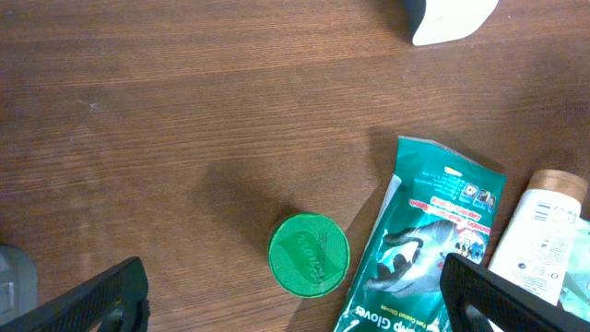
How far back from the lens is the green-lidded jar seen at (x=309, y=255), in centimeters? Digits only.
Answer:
24.3
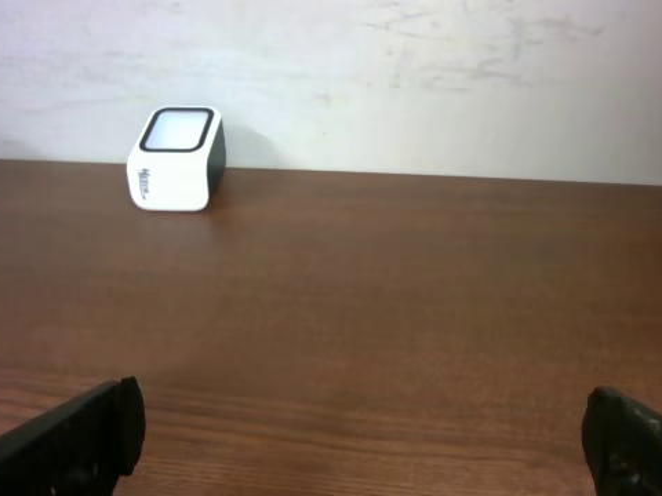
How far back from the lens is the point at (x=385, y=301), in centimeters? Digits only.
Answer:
37.9
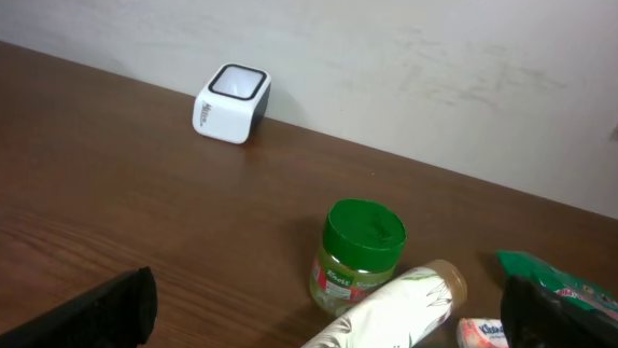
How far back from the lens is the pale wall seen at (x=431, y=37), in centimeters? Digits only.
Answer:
51.6
